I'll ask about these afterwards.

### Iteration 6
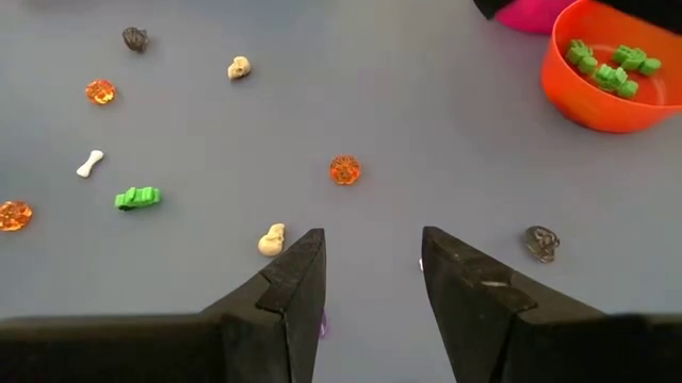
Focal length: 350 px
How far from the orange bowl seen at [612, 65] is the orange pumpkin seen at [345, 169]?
Approx. 25.6 cm

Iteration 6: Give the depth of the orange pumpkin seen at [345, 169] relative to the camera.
Approx. 26.6 cm


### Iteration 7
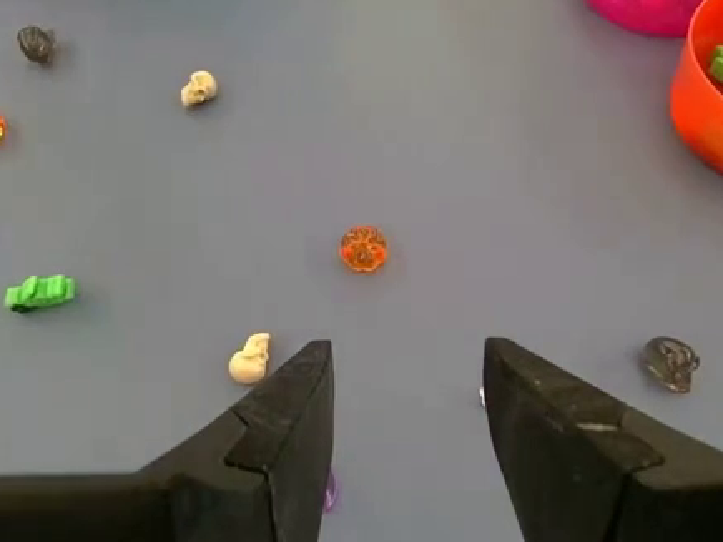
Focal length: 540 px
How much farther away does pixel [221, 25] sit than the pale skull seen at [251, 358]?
Approx. 11.6 cm

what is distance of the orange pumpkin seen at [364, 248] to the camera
Approx. 26.6 cm

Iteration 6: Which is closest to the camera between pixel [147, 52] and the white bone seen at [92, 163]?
The white bone seen at [92, 163]

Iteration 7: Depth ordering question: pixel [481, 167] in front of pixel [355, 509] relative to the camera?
No

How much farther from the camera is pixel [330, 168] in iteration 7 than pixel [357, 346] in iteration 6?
8.0 cm

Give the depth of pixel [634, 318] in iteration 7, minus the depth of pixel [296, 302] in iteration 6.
18.2 cm

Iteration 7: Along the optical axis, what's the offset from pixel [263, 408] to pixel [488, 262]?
Approx. 19.1 cm

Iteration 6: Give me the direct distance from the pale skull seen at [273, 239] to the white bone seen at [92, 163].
Approx. 17.7 cm

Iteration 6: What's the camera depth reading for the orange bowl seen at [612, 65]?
Approx. 30.1 cm

